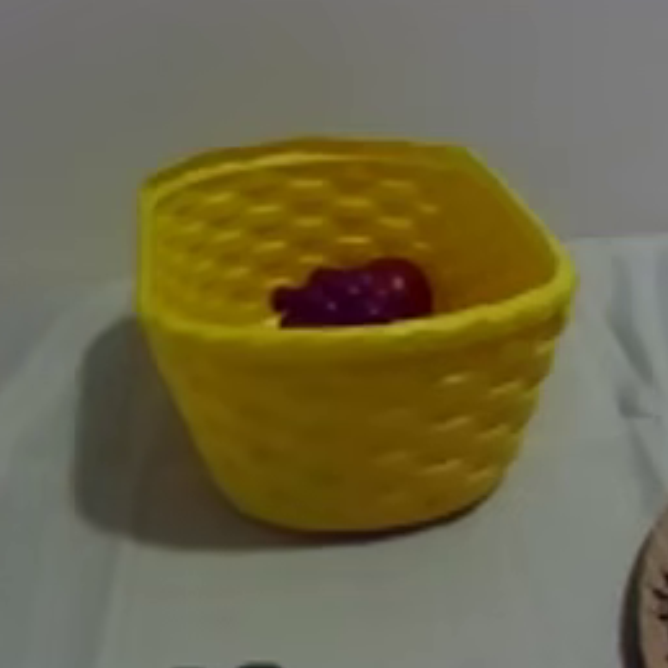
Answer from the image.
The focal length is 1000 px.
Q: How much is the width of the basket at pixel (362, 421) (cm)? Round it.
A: It measures about 17 cm.
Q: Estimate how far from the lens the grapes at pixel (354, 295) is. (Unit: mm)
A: Roughly 521 mm from the viewpoint.
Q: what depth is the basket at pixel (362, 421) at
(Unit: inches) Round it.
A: The basket at pixel (362, 421) sits about 16 in away.
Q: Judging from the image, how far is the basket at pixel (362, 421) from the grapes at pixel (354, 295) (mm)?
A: About 142 mm, straight-line.
